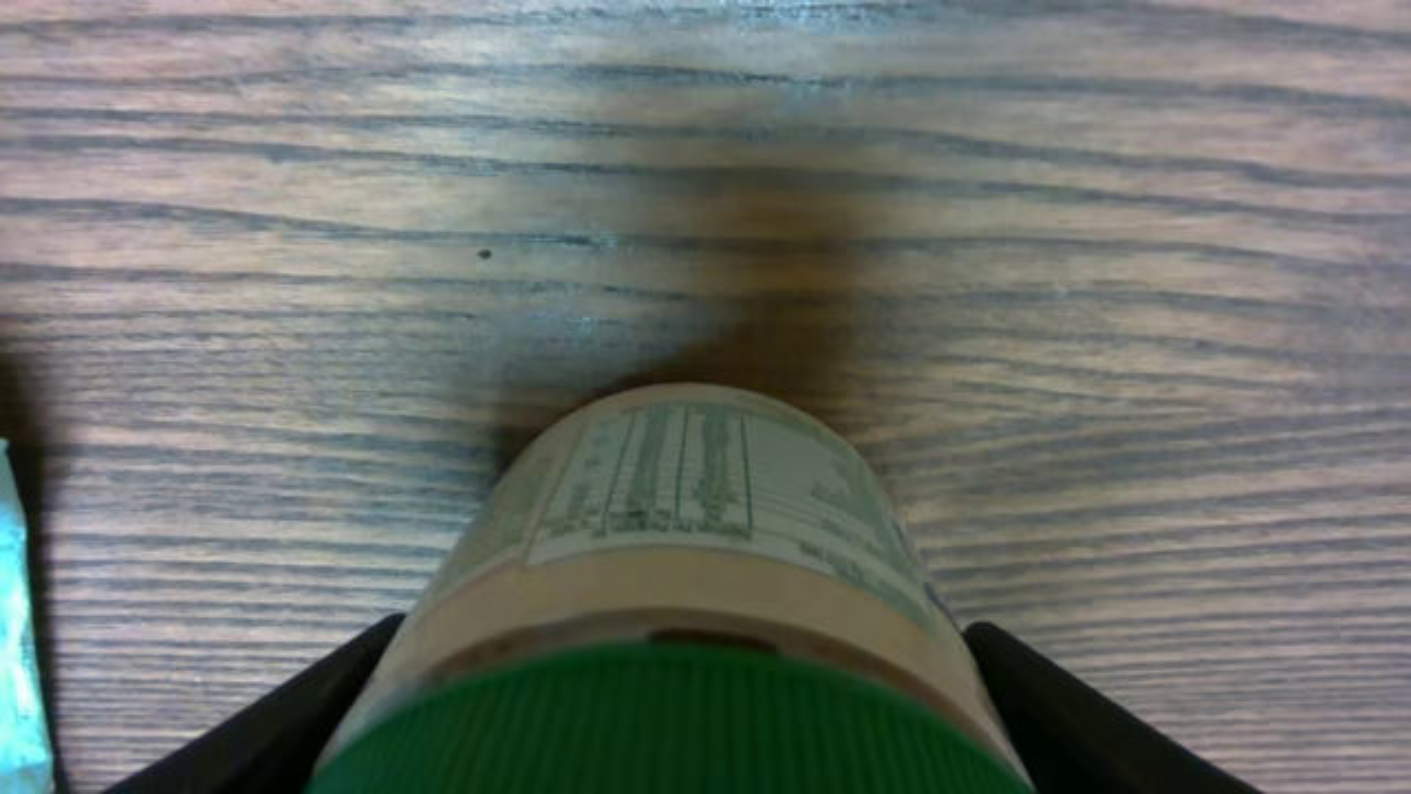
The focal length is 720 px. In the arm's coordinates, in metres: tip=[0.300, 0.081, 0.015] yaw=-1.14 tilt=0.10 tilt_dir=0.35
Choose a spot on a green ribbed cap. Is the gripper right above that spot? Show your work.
Green ribbed cap: at (640, 717)
Spot straight below the gripper: (697, 557)
Error right in the image ≈ -0.004 m
Error up in the image ≈ 0.025 m, after correcting for the viewing angle (in raw pixels, the point is below the landing spot)
Image right, in the arm's axes = (cos(yaw), sin(yaw)) = (cos(-1.14), sin(-1.14)) = (0.418, -0.909)
Image up, in the arm's axes = (-sin(yaw), cos(yaw)) = (0.909, 0.418)
Move = error right × image right + error up × image up = -0.004 × (0.418, -0.909) + 0.025 × (0.909, 0.418) = (0.021, 0.014) m
Target = tip + move = (0.300, 0.081) + (0.021, 0.014) = (0.321, 0.095) m
Length of the move = √(0.021² + 0.014²) = 0.025 m
Lined up (within 0.02 m)? 0.025 ≥ 0.02, so no
